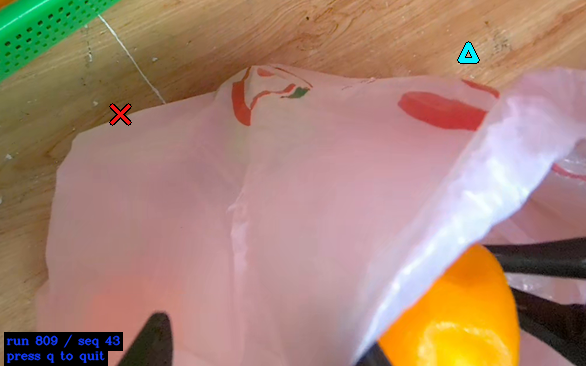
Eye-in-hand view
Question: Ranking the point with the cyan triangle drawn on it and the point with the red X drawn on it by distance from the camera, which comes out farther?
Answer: The point with the cyan triangle drawn on it is the more distant one.

